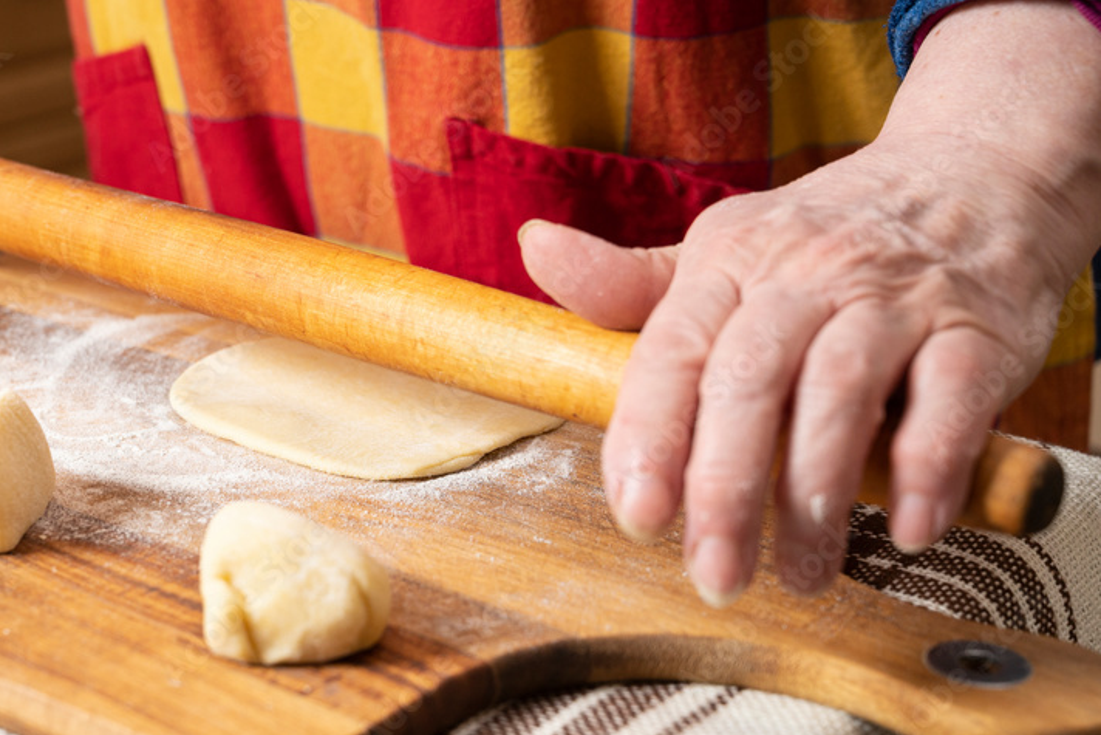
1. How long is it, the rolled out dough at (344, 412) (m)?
roughly 0.110 metres
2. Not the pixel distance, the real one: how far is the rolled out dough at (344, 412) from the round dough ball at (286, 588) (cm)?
roughly 13.1 centimetres
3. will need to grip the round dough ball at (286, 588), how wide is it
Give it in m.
roughly 0.045 metres
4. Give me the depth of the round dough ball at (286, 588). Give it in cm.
roughly 49.8 centimetres
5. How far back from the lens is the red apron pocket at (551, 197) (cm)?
roughly 68.6 centimetres
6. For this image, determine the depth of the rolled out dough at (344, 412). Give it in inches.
roughly 24.5 inches
